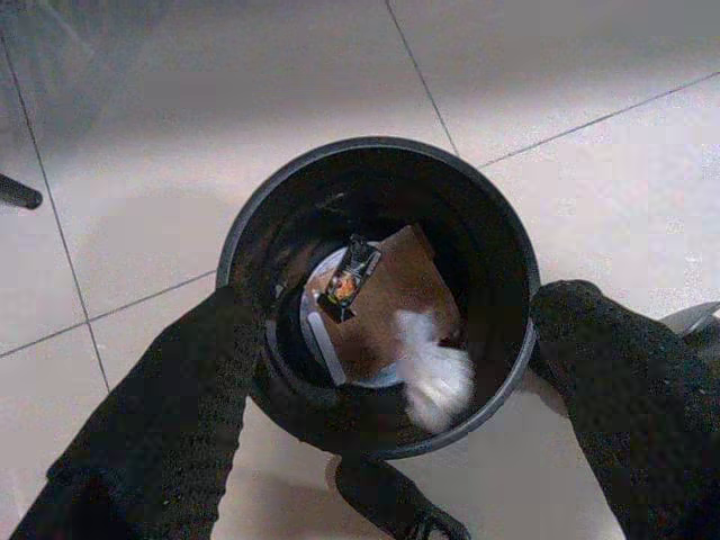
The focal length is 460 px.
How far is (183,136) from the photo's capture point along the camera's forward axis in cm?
62.6

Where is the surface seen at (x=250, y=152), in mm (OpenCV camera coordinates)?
(-157, -164, 621)

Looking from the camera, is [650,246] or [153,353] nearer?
[153,353]

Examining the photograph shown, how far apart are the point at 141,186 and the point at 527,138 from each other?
1.752ft

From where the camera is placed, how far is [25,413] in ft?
1.873

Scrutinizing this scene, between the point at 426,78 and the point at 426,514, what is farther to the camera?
the point at 426,78

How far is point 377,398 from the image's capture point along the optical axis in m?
0.506

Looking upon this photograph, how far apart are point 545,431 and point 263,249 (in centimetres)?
40.1

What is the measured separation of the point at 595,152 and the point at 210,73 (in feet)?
1.807

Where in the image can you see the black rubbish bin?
(383, 415)

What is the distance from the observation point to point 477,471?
0.545m

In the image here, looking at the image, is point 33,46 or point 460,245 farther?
point 33,46

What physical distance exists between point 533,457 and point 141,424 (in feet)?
1.887

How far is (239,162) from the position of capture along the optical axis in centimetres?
61.9

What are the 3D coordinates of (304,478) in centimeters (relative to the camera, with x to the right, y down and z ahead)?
(-7.3, 25.2, 55.1)

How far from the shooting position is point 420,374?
1.717ft

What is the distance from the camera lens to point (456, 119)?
63.0 cm

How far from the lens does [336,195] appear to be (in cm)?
43.9
